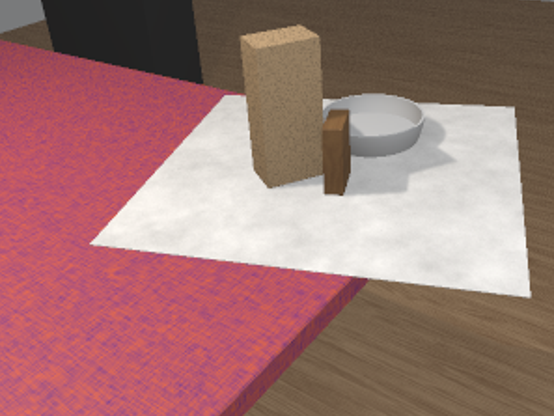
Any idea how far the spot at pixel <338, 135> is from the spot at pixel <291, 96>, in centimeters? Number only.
7
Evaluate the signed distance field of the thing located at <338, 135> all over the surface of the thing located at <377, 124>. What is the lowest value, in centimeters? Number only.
4
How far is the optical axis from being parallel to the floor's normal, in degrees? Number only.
58
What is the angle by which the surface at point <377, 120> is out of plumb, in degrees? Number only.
88
